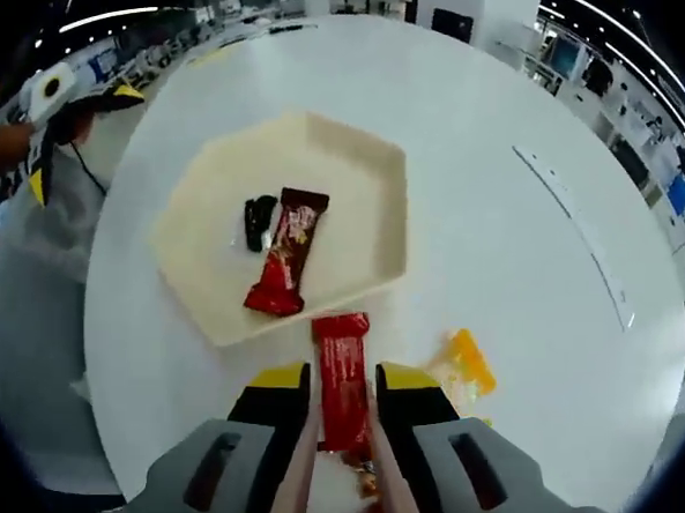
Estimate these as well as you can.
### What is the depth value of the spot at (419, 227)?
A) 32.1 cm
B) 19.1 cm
B

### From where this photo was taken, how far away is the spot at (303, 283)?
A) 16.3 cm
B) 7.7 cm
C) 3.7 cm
A

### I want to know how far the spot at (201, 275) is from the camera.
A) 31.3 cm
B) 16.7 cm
B

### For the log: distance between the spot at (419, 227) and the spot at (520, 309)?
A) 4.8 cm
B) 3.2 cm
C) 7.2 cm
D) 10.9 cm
D

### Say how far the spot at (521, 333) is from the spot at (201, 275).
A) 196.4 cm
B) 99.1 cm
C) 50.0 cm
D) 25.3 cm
D

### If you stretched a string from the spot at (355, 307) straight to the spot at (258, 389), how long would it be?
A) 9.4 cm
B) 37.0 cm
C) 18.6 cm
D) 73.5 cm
A

